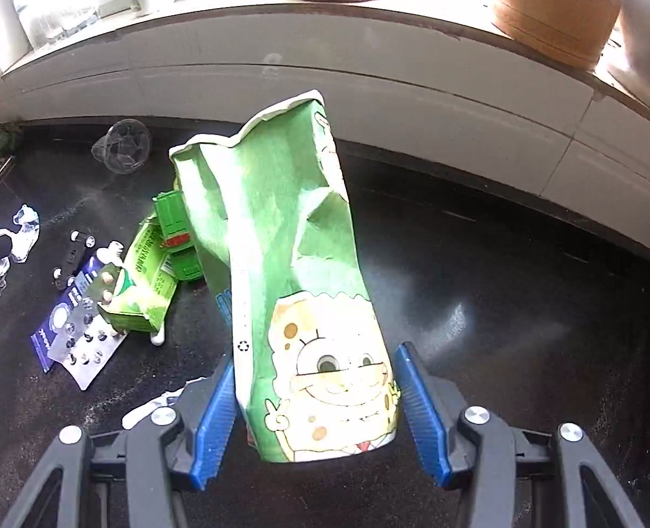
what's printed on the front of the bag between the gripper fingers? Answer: a smiling cartoon character
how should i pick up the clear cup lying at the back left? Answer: gently, so it doesn't crack or get crushed
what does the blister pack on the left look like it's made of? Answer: it looks like plastic with a foil backing.
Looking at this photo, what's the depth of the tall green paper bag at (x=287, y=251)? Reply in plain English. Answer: Depth: 11.2 centimetres.
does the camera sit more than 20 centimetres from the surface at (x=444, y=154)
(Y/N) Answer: Y
